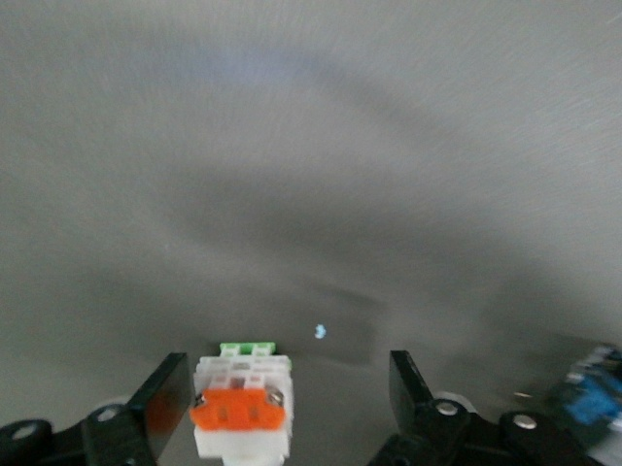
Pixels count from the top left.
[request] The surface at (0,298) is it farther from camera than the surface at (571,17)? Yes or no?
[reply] yes
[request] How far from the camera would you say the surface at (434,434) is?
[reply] The surface at (434,434) sits about 10 cm away.
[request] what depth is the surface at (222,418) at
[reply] The surface at (222,418) sits about 14 cm away.
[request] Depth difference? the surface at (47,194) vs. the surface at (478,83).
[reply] The gap is 2 cm.
